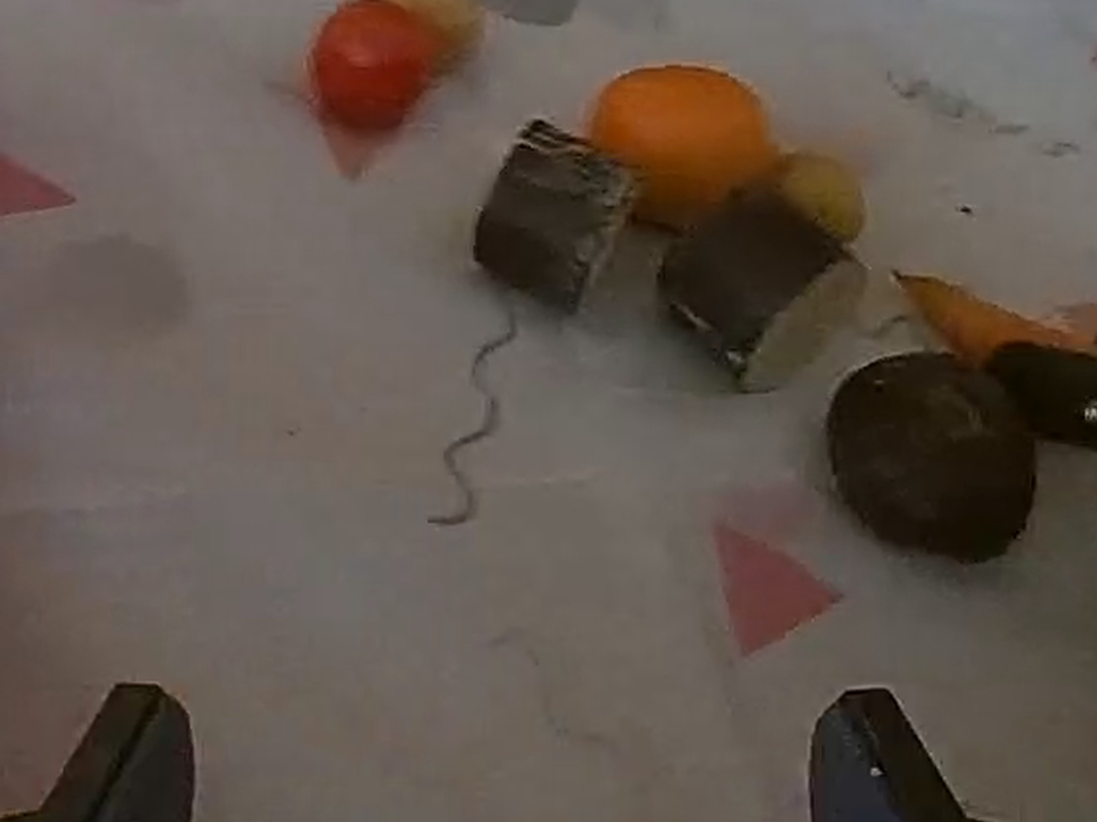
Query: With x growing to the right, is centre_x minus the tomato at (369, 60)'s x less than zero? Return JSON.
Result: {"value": "no"}
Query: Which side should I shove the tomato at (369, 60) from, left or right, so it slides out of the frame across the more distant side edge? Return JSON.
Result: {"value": "left"}
